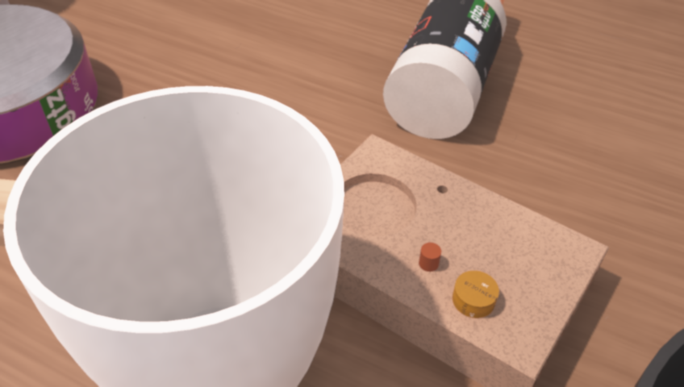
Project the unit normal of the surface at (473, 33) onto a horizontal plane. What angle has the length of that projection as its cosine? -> 61 degrees
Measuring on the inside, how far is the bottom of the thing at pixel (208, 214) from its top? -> 4 inches
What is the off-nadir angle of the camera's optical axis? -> 43 degrees
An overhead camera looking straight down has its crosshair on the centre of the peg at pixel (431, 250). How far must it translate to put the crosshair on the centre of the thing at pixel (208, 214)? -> 3 inches
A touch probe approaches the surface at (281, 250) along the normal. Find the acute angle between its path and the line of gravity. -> 78 degrees
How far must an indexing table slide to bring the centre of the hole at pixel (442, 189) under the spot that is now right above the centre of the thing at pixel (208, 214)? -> 4 inches
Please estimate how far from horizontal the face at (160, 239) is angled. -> 78 degrees
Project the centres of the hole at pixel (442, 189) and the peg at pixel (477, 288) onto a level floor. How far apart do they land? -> 2 inches
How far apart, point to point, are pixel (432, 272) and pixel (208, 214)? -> 3 inches
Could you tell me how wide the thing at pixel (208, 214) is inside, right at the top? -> 3 inches
